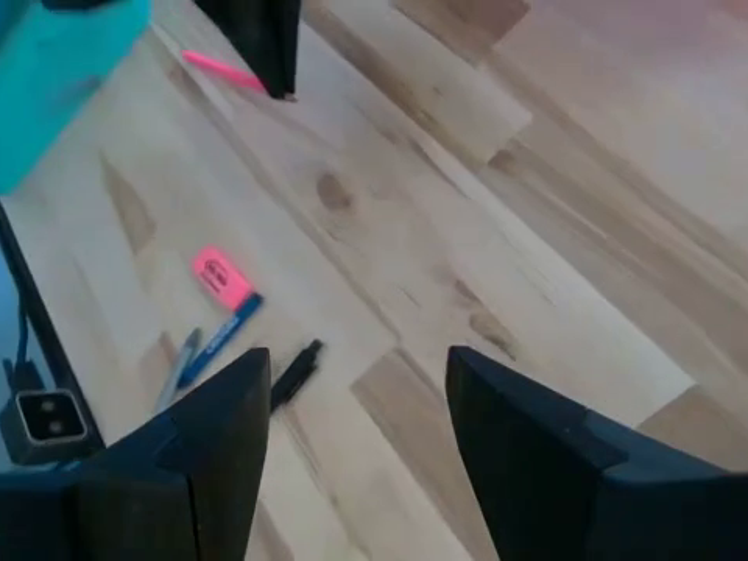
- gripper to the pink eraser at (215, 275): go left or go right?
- Left.
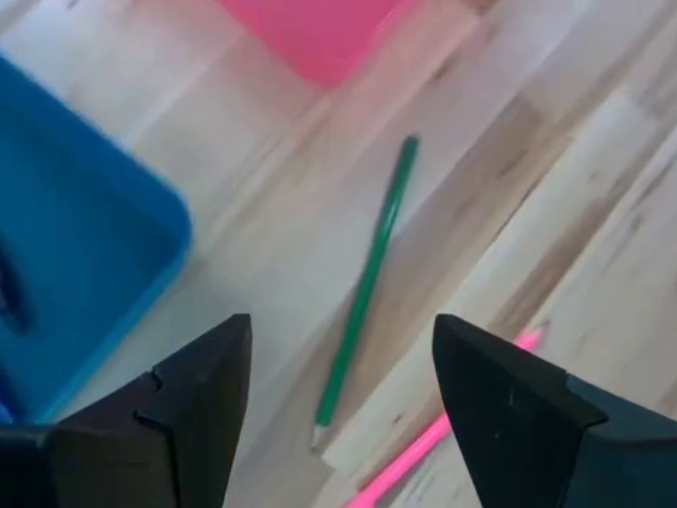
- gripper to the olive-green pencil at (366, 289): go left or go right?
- Right.
